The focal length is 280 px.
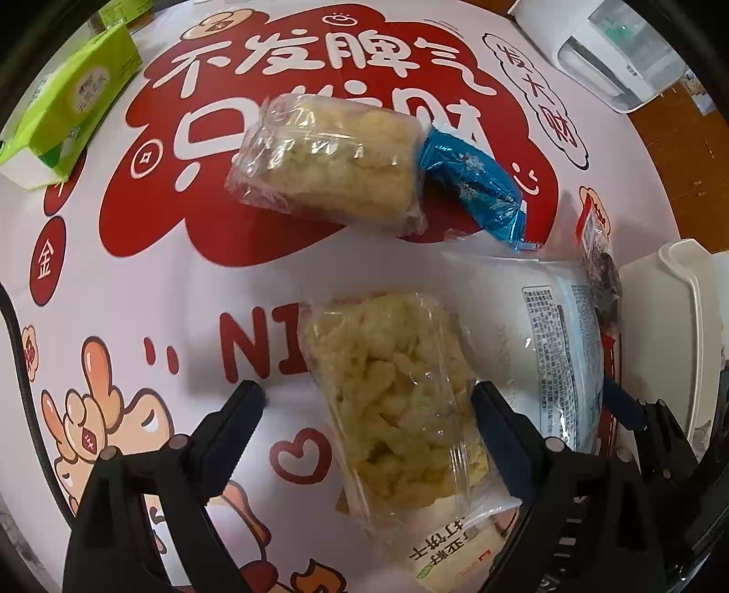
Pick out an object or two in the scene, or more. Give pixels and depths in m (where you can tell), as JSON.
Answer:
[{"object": "cracker pack", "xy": [456, 543]}, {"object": "green tissue pack", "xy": [69, 110]}, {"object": "blue foil packet", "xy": [474, 187], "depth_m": 0.124}]

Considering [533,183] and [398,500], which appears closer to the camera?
[398,500]

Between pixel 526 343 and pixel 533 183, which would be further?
pixel 533 183

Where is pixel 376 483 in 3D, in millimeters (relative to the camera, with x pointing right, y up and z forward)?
(5, -62, 86)

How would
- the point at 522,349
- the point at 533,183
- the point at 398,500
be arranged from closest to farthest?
the point at 398,500
the point at 522,349
the point at 533,183

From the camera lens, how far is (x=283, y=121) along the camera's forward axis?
104 mm

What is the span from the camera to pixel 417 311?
9.8cm

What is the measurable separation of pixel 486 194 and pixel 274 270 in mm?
112

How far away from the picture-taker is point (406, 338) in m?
0.10

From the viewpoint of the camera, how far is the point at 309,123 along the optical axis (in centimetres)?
10.5

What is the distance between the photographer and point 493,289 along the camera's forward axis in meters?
0.11

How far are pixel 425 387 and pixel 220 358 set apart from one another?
0.292ft

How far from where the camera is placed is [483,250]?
0.14m

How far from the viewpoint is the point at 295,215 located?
0.12 meters

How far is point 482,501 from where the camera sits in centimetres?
9.9

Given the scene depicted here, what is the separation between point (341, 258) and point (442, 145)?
0.256ft

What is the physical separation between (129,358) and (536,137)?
0.32 metres

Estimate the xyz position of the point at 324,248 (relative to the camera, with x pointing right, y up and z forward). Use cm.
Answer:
(-1.8, 2.8, 12.8)
